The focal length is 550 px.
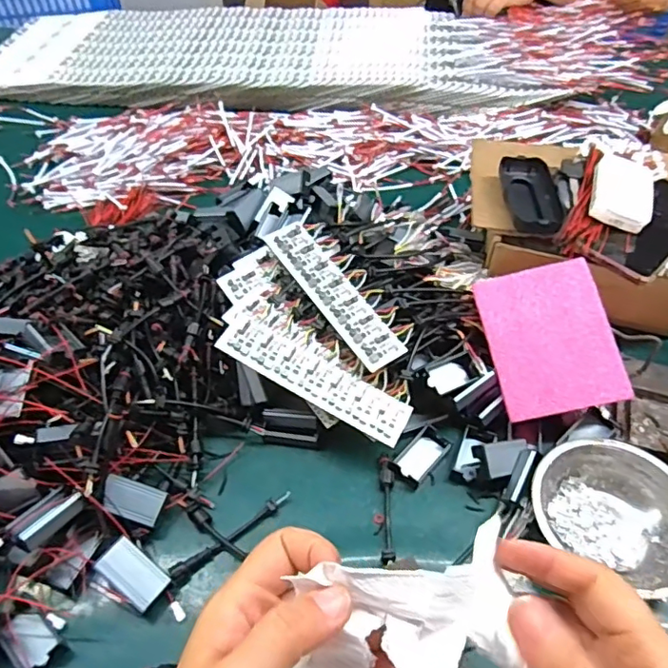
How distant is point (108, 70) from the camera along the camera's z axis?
36.34 inches

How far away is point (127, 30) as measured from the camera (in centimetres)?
103.5

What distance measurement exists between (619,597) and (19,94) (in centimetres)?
106.9

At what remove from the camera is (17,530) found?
0.41 metres

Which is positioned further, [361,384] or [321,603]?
[361,384]

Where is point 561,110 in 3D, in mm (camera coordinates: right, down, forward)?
(367, -356, 879)

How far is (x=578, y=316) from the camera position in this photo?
507 mm

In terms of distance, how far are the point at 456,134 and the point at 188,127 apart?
1.289ft

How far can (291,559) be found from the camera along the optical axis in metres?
0.25

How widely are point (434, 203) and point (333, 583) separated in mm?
607

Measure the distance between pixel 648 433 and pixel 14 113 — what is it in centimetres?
99.2

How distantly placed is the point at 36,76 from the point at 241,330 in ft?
2.43

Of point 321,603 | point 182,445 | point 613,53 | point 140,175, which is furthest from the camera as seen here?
point 613,53

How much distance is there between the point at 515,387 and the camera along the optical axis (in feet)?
1.62

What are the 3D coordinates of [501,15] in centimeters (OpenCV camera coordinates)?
(30.2, -56.7, 98.6)

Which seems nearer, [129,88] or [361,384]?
[361,384]

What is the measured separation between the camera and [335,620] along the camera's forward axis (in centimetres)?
21.9

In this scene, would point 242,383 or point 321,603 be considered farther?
point 242,383

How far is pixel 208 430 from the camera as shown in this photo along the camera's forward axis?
50.4cm

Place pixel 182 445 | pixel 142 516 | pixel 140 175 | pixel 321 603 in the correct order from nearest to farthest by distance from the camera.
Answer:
1. pixel 321 603
2. pixel 142 516
3. pixel 182 445
4. pixel 140 175

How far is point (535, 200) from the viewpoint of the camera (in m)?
0.59

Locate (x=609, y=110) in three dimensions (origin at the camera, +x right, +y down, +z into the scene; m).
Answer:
(0.443, -0.356, 0.877)

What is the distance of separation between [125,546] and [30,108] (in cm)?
78.8
